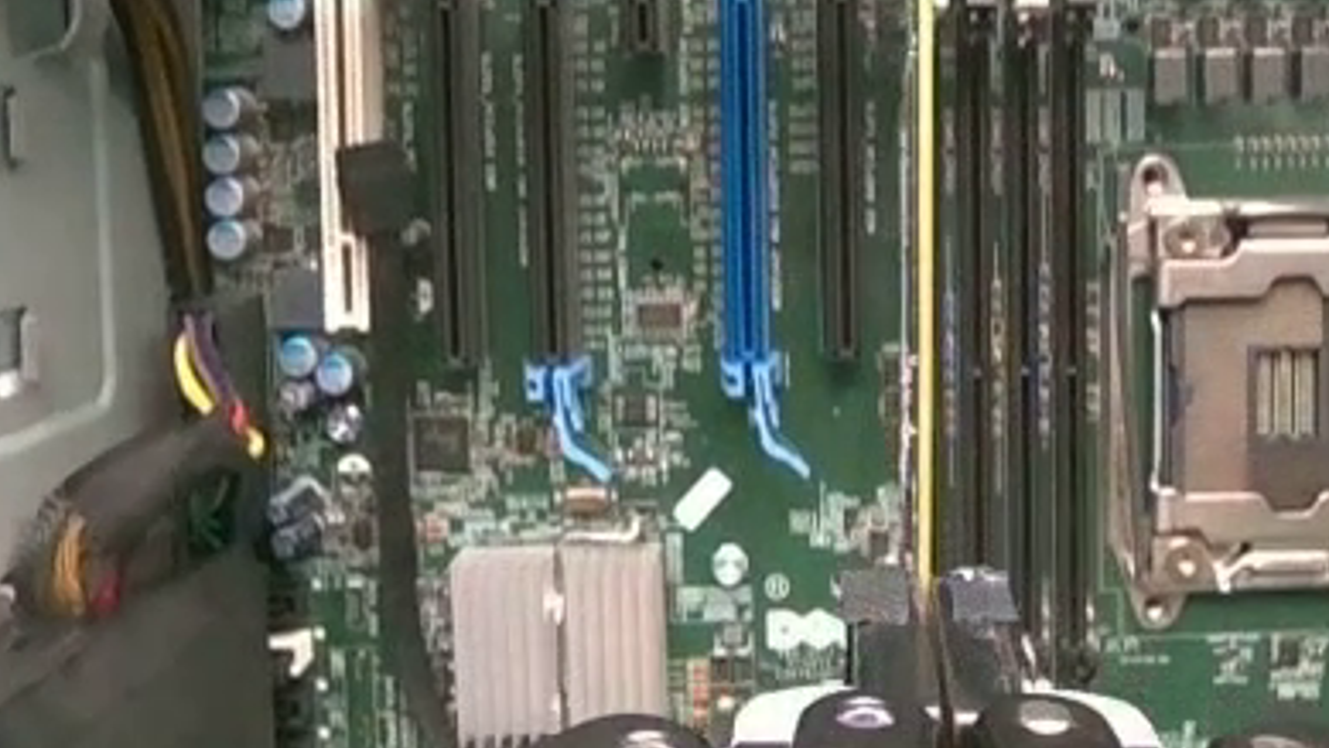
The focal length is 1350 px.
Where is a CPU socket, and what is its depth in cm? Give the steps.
Pixel: (1282, 343)
Endpoints: (1280, 203), (1289, 589)
Apparent span = sqrt((1289 - 1280)^2 + (589 - 203)^2) = 386 px
Physical span: about 8.4 cm
Distance from the camera = focal length * physical span / apparent span = 1350 * 8.4 / 386 = 29.4 cm
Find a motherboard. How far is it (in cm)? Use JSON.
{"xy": [1122, 292], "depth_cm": 28.4}
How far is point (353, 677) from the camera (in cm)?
29.4
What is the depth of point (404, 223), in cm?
27.2
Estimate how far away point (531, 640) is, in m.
0.283
